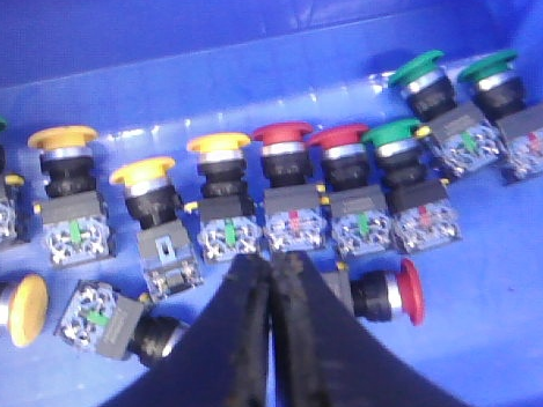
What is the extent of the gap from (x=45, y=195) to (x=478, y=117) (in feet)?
0.859

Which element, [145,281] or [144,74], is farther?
[144,74]

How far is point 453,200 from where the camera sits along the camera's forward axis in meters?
0.361

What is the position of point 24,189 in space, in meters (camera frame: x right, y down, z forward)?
(-0.147, -0.009, 0.340)

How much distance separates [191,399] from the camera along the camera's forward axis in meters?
0.067

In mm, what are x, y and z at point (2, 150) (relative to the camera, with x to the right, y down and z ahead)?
(-156, -31, 329)

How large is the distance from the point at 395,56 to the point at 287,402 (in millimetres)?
322

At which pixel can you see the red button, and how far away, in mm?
(388, 293), 319 mm

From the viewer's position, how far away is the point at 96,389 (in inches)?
13.29

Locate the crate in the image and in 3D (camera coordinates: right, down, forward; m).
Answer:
(244, 4), at (-0.016, -0.119, 0.331)

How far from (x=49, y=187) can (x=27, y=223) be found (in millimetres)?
30

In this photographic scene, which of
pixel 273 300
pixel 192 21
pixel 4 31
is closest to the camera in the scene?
pixel 273 300

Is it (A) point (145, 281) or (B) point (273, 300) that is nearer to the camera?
(B) point (273, 300)

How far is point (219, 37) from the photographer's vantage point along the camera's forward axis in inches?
14.17

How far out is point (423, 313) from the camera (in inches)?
12.55

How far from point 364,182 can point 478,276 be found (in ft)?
0.309

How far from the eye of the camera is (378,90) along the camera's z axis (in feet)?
1.211

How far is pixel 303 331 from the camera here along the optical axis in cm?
8.6

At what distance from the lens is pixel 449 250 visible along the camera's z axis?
1.167 ft
